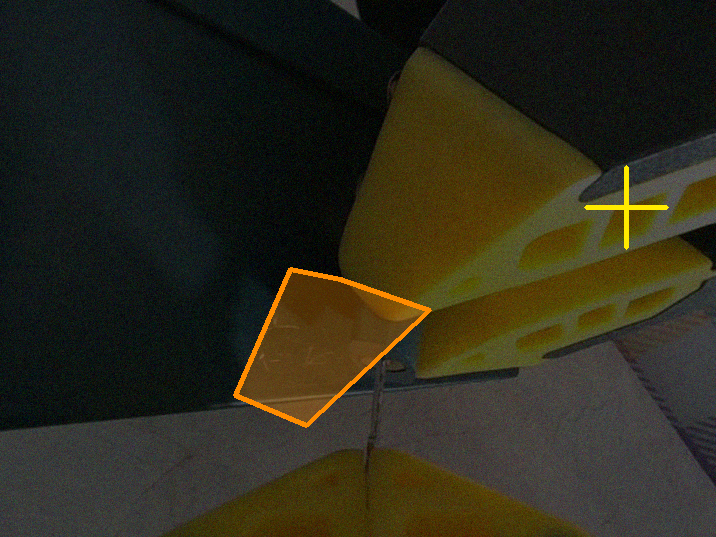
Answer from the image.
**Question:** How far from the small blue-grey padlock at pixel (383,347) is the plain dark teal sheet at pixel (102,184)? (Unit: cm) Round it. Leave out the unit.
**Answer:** 5

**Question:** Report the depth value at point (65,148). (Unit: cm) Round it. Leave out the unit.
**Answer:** 7

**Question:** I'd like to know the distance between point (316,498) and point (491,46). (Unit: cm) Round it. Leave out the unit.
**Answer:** 7

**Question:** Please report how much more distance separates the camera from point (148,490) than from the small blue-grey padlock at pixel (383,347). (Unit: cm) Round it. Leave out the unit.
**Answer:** 9

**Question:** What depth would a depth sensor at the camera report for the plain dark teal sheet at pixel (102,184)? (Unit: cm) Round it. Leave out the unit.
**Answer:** 7

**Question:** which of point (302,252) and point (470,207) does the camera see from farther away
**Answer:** point (302,252)

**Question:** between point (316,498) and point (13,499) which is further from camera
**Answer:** point (13,499)

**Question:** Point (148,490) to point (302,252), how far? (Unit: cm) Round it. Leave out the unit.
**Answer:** 13

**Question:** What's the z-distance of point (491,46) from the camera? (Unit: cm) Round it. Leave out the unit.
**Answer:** 8

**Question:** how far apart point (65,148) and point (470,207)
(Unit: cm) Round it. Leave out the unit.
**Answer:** 5

